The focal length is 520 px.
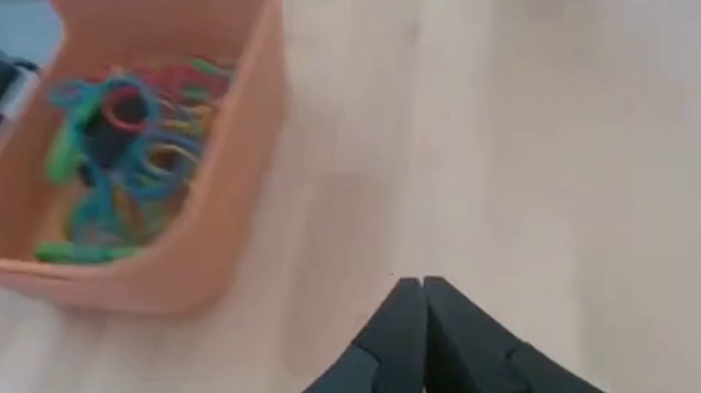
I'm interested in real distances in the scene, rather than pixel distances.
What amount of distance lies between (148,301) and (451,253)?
0.147 m

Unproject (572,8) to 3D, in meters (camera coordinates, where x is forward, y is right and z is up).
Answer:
(0.362, 0.154, 0.130)

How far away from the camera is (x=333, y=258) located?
27.0 cm

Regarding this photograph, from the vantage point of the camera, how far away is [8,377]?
0.829ft

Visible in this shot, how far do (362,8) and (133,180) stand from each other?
0.211 m

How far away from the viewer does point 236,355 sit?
9.67 inches

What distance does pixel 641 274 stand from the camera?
24.6 cm

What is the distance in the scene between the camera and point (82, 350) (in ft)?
0.842

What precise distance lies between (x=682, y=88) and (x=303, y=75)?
236 millimetres

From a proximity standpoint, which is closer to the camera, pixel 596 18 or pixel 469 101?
pixel 469 101

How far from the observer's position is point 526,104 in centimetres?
31.7

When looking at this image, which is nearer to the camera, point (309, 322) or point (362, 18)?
point (309, 322)

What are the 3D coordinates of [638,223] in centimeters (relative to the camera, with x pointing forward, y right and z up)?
(26.2, 14.8, -1.4)

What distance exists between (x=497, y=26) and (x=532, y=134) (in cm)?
9.8

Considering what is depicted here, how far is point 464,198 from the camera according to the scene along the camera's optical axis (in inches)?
11.13

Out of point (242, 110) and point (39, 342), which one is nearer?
point (242, 110)

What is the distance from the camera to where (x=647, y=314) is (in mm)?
234

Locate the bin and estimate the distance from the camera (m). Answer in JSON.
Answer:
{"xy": [97, 134], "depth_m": 0.265}
